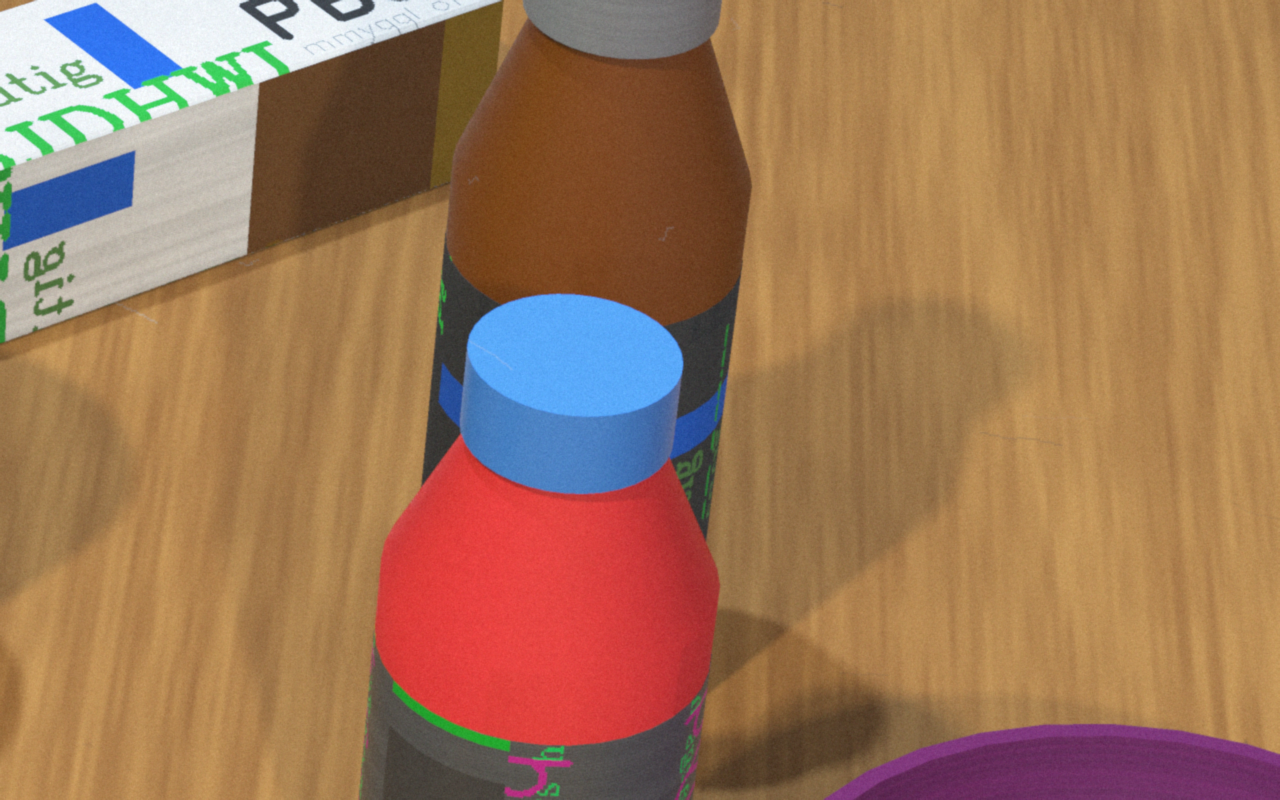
Question: Identify whichever of the bottle at (547, 577) and the surface at (790, 726) lies farther from the camera.
Answer: The surface at (790, 726).

Question: So which is further, the surface at (6, 510) or the surface at (368, 795)?
Answer: The surface at (6, 510).

Question: Does the surface at (381, 40) lie beyond 2000 millimetres of the camera? Return a boolean.
Answer: False

Question: Estimate the real-world distance between the bottle at (547, 577) and the surface at (368, 795). Roughly is fine. Write numbers in words.
Answer: Fifty-five millimetres.

Question: Could you tell me how far apart the surface at (381, 40) and the surface at (790, 726) really are? Roughly is fine. Write numbers in words.
Answer: One hundred sixty-five millimetres.

Question: What's the 3D distance the surface at (445, 207) to the surface at (101, 434)? Roughly is fine. Write numbers in words.
Answer: Ninety-nine millimetres.

